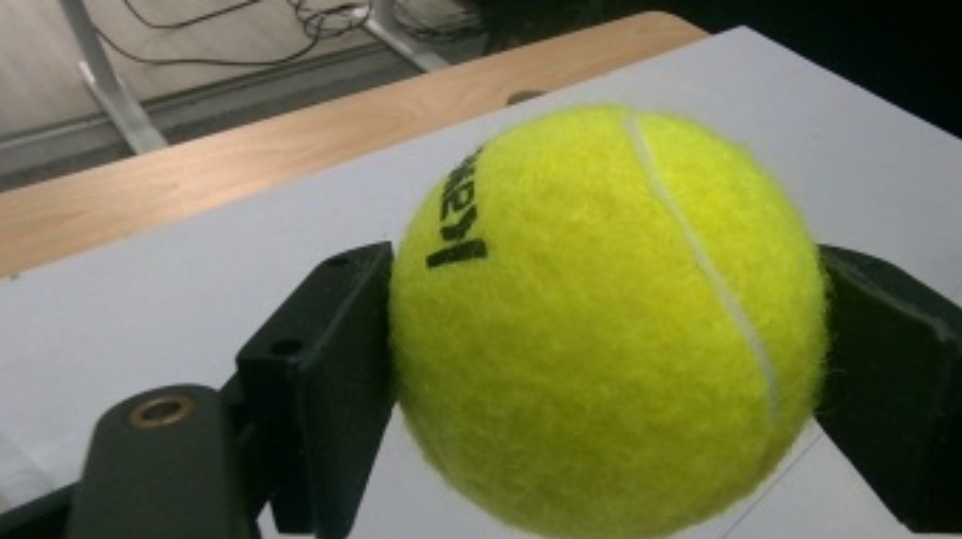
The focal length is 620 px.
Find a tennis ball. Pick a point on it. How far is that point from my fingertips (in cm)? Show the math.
Where the fingertips would meet: at (586, 314), depth ≈ 10.8 cm
Tennis ball: at (605, 310), depth ≈ 7.7 cm
Forward = object depth - fingertip depth = 7.7 - 10.8 = -3.1 cm
Right of the fingertips ≈ 0.1 cm
Down from the fingertips ≈ 0.1 cm
Total distance = √(forward² + right² + down²) = √((-3.1)² + 0.1² + 0.1²) = 3.1 cm
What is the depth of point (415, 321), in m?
0.090
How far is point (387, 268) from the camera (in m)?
0.103
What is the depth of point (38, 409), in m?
0.243
